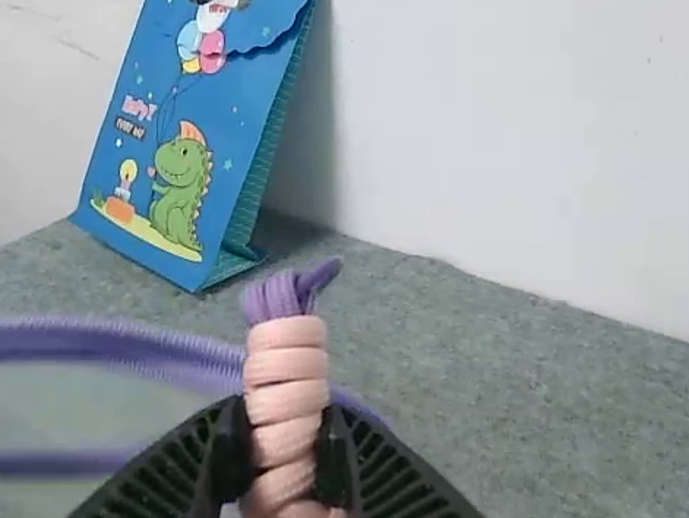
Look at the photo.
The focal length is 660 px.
Query: I'm trying to tell which is farther from the camera, the spot at 616,511 or the spot at 68,350. Return JSON.
Result: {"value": "spot at 616,511"}
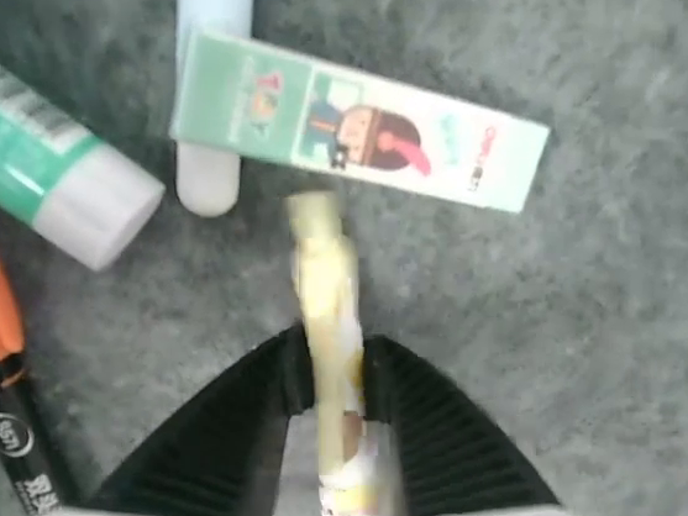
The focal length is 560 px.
Query: I'm trying to tell which is farther from the camera, the spot at 94,75 or the spot at 252,514. Return JSON.
Result: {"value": "spot at 94,75"}
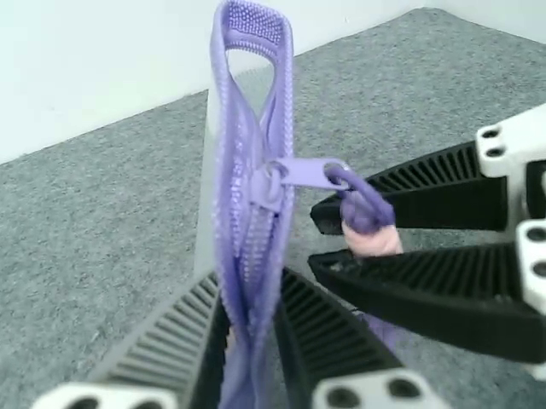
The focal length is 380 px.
Query: I'm trying to tell which is farther from the camera, the spot at 177,106 or the spot at 492,176. Return JSON.
Result: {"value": "spot at 177,106"}
